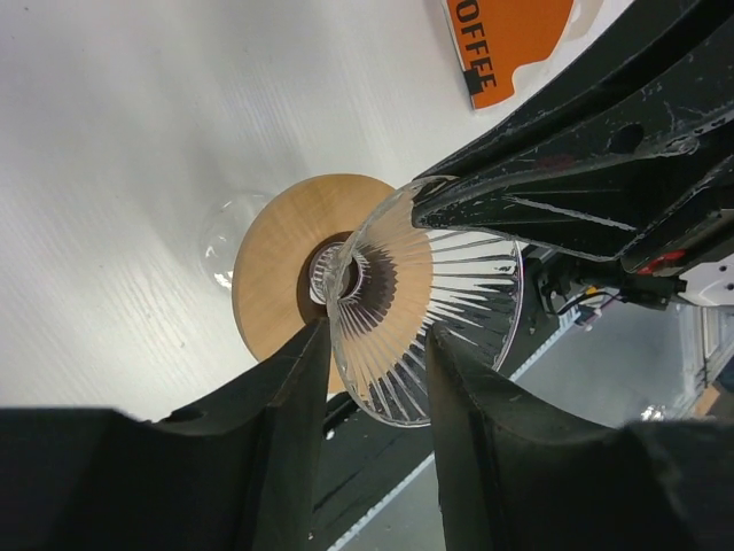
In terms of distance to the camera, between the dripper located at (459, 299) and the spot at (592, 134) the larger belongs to the dripper located at (459, 299).
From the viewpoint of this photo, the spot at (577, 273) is 589 millimeters away.
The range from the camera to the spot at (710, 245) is 144 millimeters.
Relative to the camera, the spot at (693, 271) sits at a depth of 457 millimeters.
